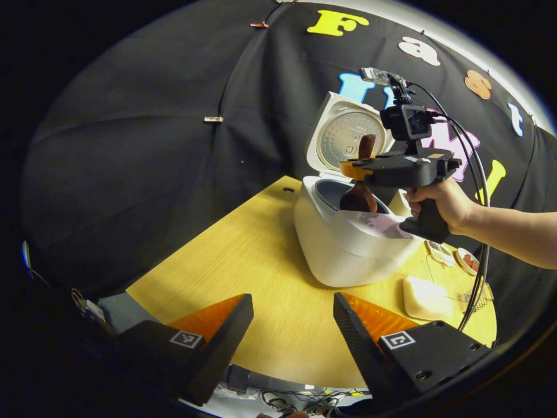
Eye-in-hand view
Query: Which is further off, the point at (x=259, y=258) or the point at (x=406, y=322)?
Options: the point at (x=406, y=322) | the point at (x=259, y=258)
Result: the point at (x=259, y=258)
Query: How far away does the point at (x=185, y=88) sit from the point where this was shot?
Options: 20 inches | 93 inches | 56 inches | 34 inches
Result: 20 inches
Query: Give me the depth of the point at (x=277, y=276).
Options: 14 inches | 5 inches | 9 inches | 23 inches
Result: 14 inches
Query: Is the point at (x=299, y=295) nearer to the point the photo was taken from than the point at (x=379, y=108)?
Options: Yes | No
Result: Yes
